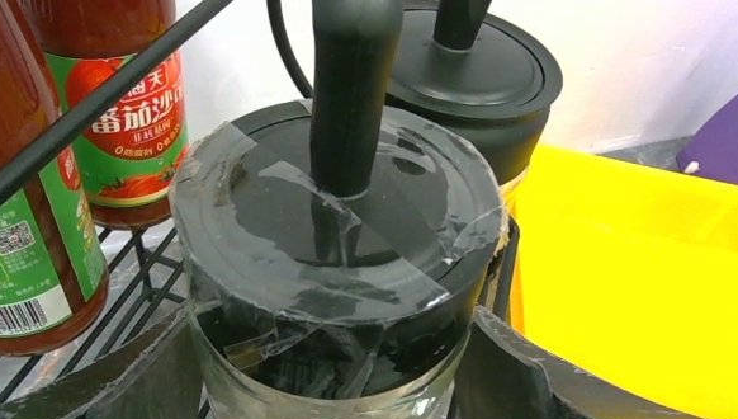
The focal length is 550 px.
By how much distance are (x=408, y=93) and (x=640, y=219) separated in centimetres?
40.8

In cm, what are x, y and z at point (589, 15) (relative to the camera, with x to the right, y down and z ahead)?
(16.9, -14.9, 43.9)

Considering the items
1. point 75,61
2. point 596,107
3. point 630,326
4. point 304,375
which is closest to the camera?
point 304,375

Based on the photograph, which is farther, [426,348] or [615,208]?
[615,208]

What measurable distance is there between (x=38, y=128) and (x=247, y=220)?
79mm

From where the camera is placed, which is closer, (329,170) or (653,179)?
(329,170)

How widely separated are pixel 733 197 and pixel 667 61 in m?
0.145

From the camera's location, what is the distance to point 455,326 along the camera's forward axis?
4.06 inches

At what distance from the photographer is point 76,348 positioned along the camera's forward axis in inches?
12.89

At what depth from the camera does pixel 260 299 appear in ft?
0.288

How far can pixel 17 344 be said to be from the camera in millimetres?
171

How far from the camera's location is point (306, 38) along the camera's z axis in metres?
0.348

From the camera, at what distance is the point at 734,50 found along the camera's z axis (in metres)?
0.556

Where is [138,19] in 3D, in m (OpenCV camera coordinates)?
(-0.074, -0.060, 0.174)

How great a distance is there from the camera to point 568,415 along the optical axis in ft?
0.248

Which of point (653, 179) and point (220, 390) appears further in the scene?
point (653, 179)

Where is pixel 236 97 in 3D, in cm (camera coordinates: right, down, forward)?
(-8.6, -7.2, 35.4)

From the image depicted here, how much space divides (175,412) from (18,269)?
8.1 centimetres

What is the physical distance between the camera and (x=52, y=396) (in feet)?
0.261

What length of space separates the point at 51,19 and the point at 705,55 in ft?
1.869

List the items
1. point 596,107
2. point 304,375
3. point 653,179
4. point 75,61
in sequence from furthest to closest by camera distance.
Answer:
point 596,107 > point 653,179 > point 75,61 > point 304,375

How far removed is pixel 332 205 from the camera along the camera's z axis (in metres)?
0.101

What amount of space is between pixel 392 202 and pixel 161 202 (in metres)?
0.149
